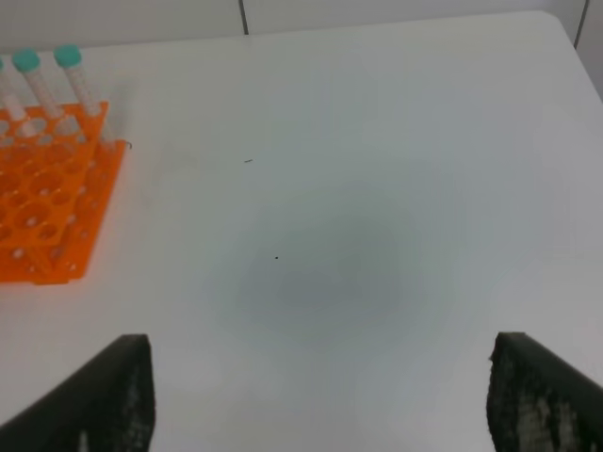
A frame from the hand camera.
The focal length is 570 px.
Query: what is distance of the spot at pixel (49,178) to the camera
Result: Roughly 19.0 in
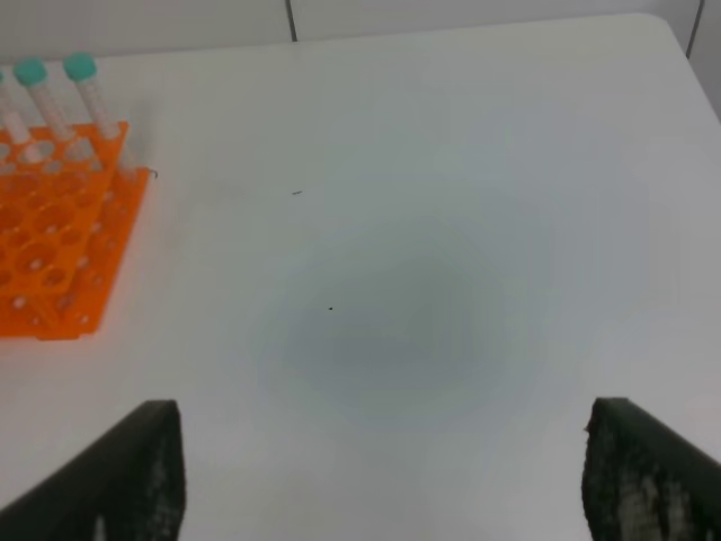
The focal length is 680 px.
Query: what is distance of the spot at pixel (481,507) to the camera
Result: Roughly 14.8 in
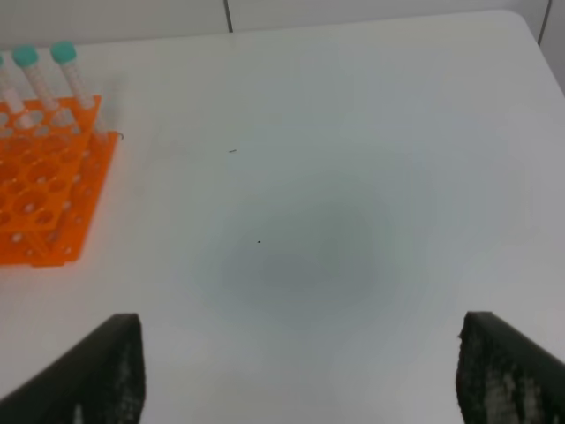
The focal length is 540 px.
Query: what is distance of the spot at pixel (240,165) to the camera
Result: Roughly 21.2 in
